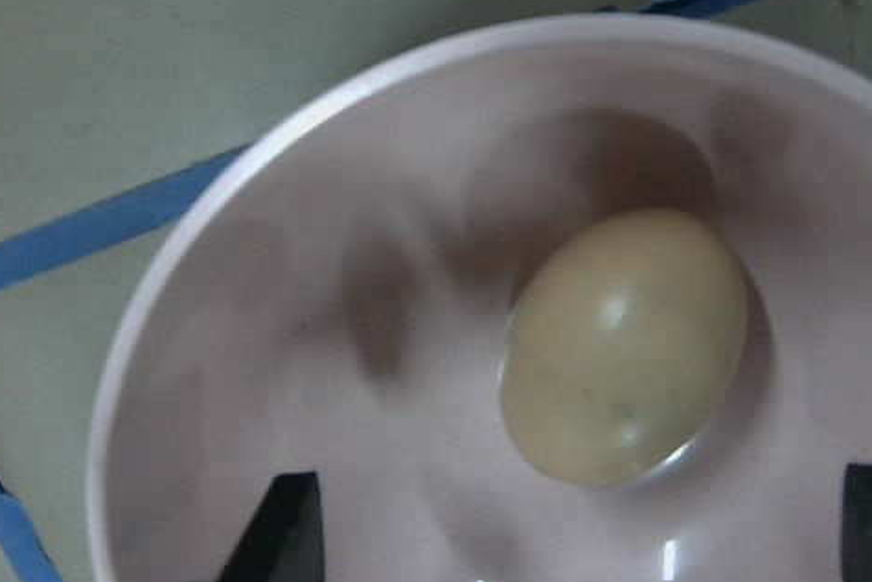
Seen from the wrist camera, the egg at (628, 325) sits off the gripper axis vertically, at 3 centimeters up.
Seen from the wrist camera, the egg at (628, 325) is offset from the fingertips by 1 centimeter to the right.
